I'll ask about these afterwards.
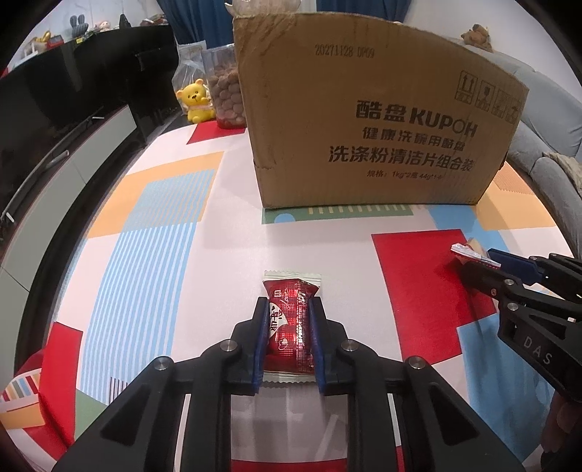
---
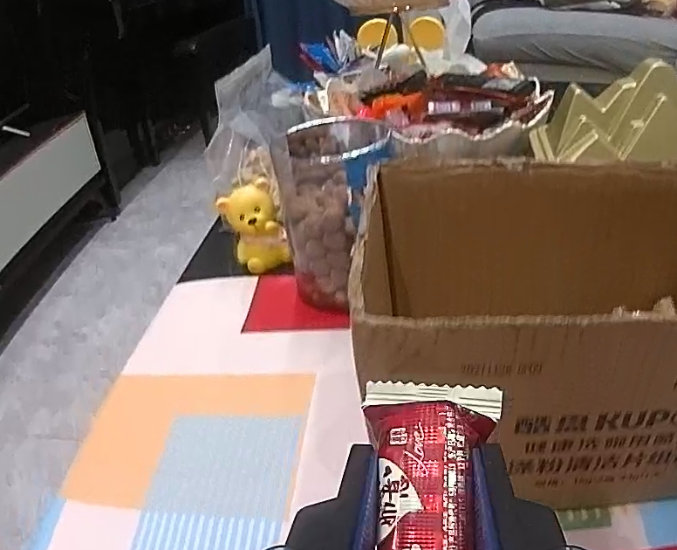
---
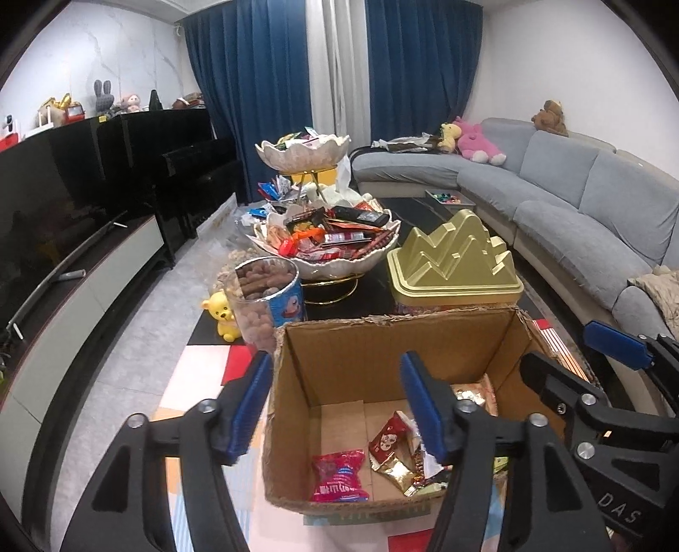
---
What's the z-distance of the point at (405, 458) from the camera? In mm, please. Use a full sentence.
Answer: The distance between the lens and the point at (405, 458) is 234 millimetres.
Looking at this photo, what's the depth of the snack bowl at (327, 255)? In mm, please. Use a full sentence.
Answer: The snack bowl at (327, 255) appears at a camera distance of 423 millimetres.
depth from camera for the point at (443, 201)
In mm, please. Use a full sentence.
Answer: The point at (443, 201) has a depth from the camera of 1535 millimetres.
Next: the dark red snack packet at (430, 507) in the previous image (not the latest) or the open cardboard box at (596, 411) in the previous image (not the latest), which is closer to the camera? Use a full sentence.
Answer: In the depth comparison of the dark red snack packet at (430, 507) in the previous image (not the latest) and the open cardboard box at (596, 411) in the previous image (not the latest), the closer one is the dark red snack packet.
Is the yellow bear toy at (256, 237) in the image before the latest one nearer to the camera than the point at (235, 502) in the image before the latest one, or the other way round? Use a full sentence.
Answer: For the point at (235, 502) in the image before the latest one versus the yellow bear toy at (256, 237) in the image before the latest one, closer to the camera is the point at (235, 502) in the image before the latest one.
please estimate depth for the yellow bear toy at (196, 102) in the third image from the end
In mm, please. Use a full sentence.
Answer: The yellow bear toy at (196, 102) in the third image from the end sits 321 millimetres from the camera.
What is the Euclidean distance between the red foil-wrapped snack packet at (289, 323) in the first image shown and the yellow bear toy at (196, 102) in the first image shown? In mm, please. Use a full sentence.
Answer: A straight line from the red foil-wrapped snack packet at (289, 323) in the first image shown to the yellow bear toy at (196, 102) in the first image shown would be 407 millimetres long.
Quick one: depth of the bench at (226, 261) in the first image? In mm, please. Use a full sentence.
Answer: The camera depth at the bench at (226, 261) in the first image is 162 millimetres.
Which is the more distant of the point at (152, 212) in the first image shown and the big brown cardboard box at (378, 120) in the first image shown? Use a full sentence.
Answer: Checking the point at (152, 212) in the first image shown against the big brown cardboard box at (378, 120) in the first image shown, the farther from the camera turns out to be the point at (152, 212) in the first image shown.
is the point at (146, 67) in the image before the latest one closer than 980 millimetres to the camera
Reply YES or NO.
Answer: NO.
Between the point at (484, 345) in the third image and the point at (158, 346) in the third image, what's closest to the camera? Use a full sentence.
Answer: Between the point at (484, 345) in the third image and the point at (158, 346) in the third image, the one closer to the camera is the point at (484, 345) in the third image.
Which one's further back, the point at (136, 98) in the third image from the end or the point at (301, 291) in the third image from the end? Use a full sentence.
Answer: Ranking the point at (136, 98) in the third image from the end and the point at (301, 291) in the third image from the end by depth, the farther comes out as the point at (136, 98) in the third image from the end.
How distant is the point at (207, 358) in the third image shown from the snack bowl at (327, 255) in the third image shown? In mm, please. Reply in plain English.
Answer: Straight-line distance, the snack bowl at (327, 255) in the third image shown to the point at (207, 358) in the third image shown: 263 millimetres.
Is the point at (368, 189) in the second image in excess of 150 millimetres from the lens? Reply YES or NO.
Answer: YES.
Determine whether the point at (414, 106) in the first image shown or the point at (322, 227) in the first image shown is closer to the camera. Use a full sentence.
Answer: Of the point at (414, 106) in the first image shown and the point at (322, 227) in the first image shown, the shallower in depth is the point at (414, 106) in the first image shown.
